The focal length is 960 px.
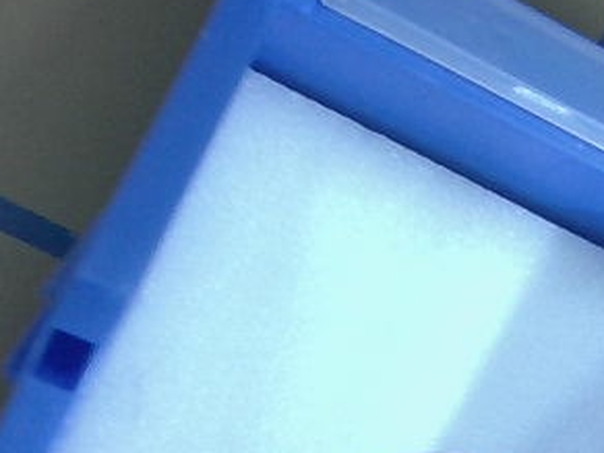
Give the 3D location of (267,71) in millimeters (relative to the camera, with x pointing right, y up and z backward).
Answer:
(-10, 47, -294)

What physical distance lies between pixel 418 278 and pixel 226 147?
7.4cm

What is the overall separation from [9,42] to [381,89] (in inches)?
5.04

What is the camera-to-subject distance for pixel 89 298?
0.711 ft

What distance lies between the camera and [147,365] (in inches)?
12.22

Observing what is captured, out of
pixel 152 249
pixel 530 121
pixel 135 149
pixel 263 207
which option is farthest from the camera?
pixel 135 149

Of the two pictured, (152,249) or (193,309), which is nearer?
(152,249)

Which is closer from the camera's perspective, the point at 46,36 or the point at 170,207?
the point at 170,207

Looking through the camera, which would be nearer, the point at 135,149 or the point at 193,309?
the point at 193,309

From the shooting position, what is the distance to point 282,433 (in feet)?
1.03

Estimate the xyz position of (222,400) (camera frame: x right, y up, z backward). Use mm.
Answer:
(-26, -56, -312)

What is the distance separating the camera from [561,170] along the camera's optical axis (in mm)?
276

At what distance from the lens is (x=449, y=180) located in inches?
12.04

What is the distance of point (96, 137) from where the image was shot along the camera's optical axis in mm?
329

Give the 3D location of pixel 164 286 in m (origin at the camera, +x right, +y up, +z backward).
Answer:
(-0.043, -0.019, -0.306)

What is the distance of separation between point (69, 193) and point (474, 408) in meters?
0.15

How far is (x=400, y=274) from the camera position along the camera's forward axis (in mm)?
307

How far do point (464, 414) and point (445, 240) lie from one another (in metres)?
0.06

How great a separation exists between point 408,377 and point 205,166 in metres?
0.10

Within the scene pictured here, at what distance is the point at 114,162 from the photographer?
330mm

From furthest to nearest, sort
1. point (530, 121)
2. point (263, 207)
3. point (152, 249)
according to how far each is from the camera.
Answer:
1. point (263, 207)
2. point (530, 121)
3. point (152, 249)

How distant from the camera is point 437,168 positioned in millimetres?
305

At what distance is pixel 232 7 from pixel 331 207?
0.274 ft
